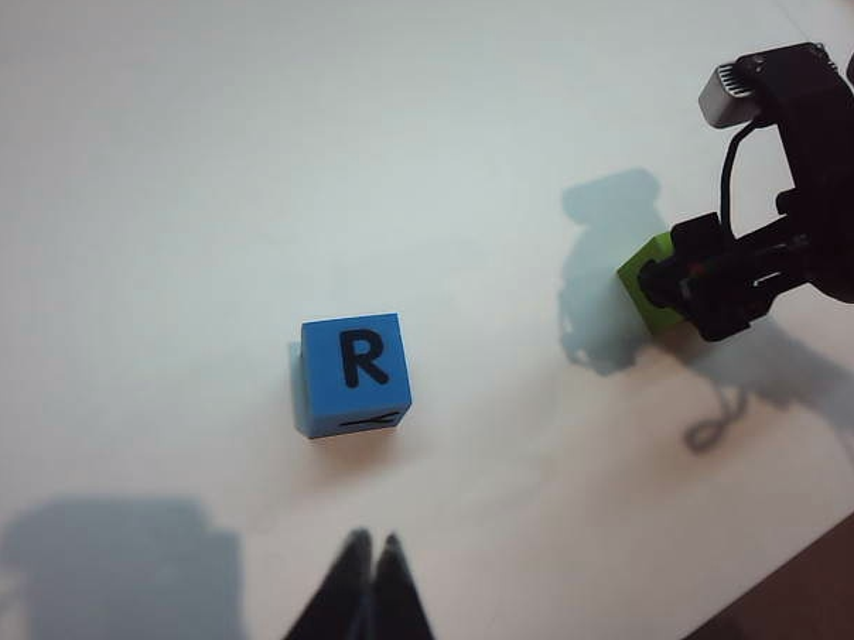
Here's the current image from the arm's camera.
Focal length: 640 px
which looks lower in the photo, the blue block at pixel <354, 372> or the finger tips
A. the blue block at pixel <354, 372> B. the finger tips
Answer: B
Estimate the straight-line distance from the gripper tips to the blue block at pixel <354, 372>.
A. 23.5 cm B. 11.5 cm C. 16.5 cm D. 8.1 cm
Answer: A
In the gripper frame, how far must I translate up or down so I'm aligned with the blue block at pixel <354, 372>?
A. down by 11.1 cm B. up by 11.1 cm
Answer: A
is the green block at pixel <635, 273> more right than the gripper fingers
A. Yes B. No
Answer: A
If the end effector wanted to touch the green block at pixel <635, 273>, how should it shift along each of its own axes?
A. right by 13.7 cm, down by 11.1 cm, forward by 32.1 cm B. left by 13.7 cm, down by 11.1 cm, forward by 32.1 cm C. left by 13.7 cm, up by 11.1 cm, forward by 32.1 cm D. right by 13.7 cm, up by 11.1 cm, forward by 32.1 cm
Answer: A
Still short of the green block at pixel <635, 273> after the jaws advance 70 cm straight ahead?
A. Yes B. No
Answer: B
